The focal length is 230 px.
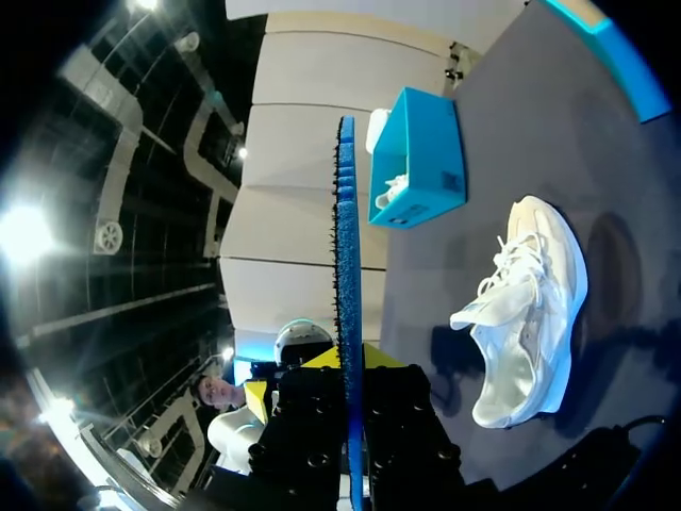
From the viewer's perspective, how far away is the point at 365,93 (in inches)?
63.52

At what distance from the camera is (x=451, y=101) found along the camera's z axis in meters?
0.442

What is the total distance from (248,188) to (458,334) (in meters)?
2.065

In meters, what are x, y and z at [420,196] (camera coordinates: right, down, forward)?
(0.138, -0.138, 0.444)

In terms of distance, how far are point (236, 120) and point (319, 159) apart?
3926mm

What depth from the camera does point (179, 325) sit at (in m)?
3.535

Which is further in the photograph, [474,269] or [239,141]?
[239,141]

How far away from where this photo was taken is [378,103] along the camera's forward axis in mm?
1681

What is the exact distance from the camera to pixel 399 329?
774 mm

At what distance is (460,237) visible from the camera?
454 millimetres

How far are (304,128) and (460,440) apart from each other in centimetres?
222.1

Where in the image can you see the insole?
(346, 234)

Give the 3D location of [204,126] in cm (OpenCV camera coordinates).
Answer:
(-317.1, -286.5, 328.3)

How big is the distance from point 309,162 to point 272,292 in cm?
118.7

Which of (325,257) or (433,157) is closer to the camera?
(433,157)

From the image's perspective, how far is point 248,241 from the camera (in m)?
1.663

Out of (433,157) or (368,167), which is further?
(368,167)

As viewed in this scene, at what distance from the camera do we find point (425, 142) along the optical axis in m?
0.417
